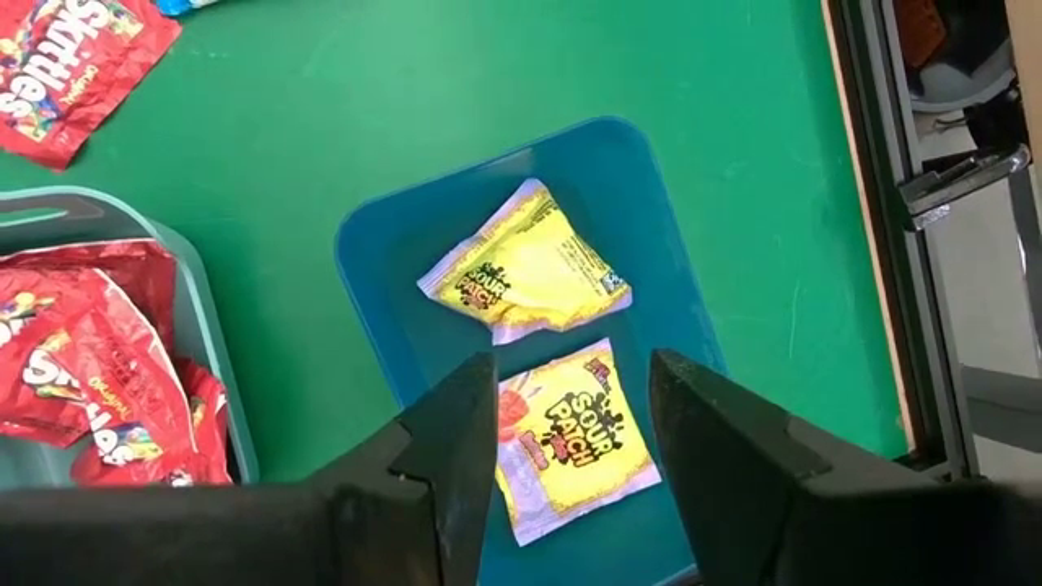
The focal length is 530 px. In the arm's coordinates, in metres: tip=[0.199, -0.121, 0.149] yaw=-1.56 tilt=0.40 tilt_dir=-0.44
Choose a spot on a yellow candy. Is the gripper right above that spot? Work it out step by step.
Yellow candy: at (523, 277)
Spot straight below the gripper: (488, 332)
Offset right in the picture ≈ 0.013 m
Offset up in the picture ≈ 0.025 m
Picture right, in the arm's axes = (cos(yaw), sin(yaw)) = (cos(-1.56), sin(-1.56)) = (0.011, -1.000)
Picture up, in the arm's axes = (-sin(yaw), cos(yaw)) = (1.000, 0.011)
Move = offset right × picture right + offset up × picture up = 0.013 × (0.011, -1.000) + 0.025 × (1.000, 0.011) = (0.025, -0.013) m
Target = tip + move = (0.199, -0.121) + (0.025, -0.013) = (0.224, -0.134) m
Length of the move = √(0.025² + (-0.013)²) = 0.028 m
Lined up (within 0.02 m)? 0.028 ≥ 0.02, so no
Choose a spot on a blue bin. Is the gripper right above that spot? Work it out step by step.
Blue bin: at (621, 546)
Spot straight below the gripper: (488, 332)
Offset right in the picture ≈ 0.073 m
Offset up in the picture ≈ -0.116 m
Picture right, in the arm's axes = (cos(yaw), sin(yaw)) = (cos(-1.56), sin(-1.56)) = (0.011, -1.000)
Picture up, in the arm's axes = (-sin(yaw), cos(yaw)) = (1.000, 0.011)
Move = offset right × picture right + offset up × picture up = 0.073 × (0.011, -1.000) + (-0.116) × (1.000, 0.011) = (-0.115, -0.074) m
Target = tip + move = (0.199, -0.121) + (-0.115, -0.074) = (0.084, -0.195) m
Length of the move = √((-0.115)² + (-0.074)²) = 0.137 m
Lined up (within 0.02 m)? 0.137 ≥ 0.02, so no
